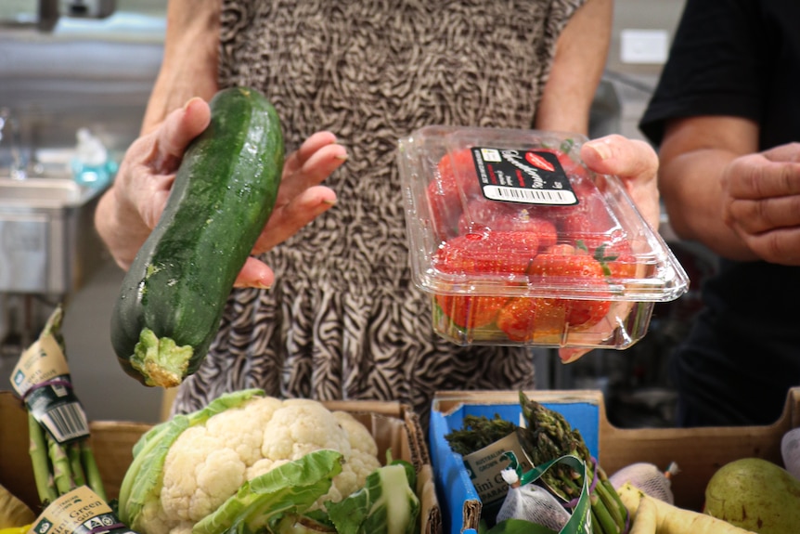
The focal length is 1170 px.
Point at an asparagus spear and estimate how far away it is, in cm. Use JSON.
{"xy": [41, 462], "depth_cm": 90.0}
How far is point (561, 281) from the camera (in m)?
0.790
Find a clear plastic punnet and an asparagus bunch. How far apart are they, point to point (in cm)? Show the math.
Clear plastic punnet: pixel (528, 240), depth ≈ 81.2 cm
Asparagus bunch: pixel (56, 454), depth ≈ 89.3 cm
Offset in the image plane ≈ 38.6 cm
Depth offset = 89.3 − 81.2 = 8.1 cm
Total distance = √(offset in the image plane² + depth offset²) = √(38.6² + 8.1²) = 39.4 cm
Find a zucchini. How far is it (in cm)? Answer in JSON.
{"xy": [200, 240], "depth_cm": 80.7}
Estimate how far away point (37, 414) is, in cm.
90.3
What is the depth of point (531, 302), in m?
0.798
